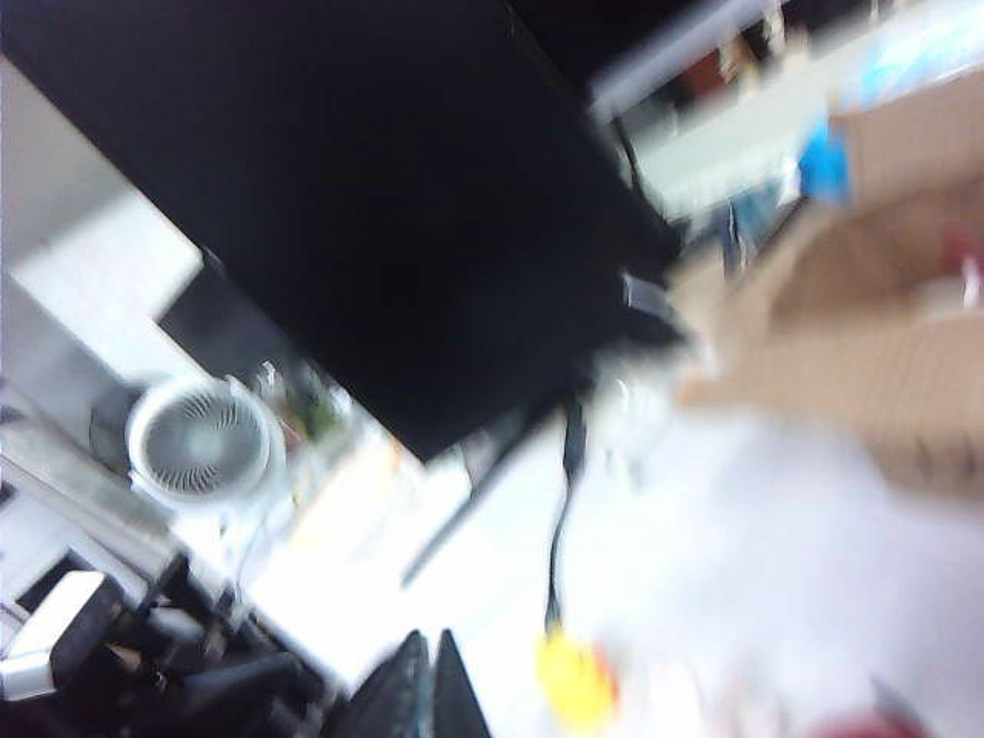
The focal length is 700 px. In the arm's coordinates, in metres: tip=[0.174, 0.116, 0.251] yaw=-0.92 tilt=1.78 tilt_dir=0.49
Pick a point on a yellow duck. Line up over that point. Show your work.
Yellow duck: pixel (577, 686)
Going straight down, the gripper lands: below the image
Gap right in the image ≈ -0.090 m
Gap up in the image ≈ 0.235 m
Image right, in the arm's axes = (cos(yaw), sin(yaw)) = (cos(-0.92), sin(-0.92)) = (0.606, -0.796)
Image up, in the arm's axes = (-sin(yaw), cos(yaw)) = (0.796, 0.606)
Move = gap right · image right + gap up · image up = -0.090 · (0.606, -0.796) + 0.235 · (0.796, 0.606) = (0.133, 0.214) m
Goal = tip + move = (0.174, 0.116) + (0.133, 0.214) = (0.307, 0.330) m
Length of the move = √(0.133² + 0.214²) = 0.252 m
Lined up already (within 0.02 m)? 0.252 ≥ 0.02, so no
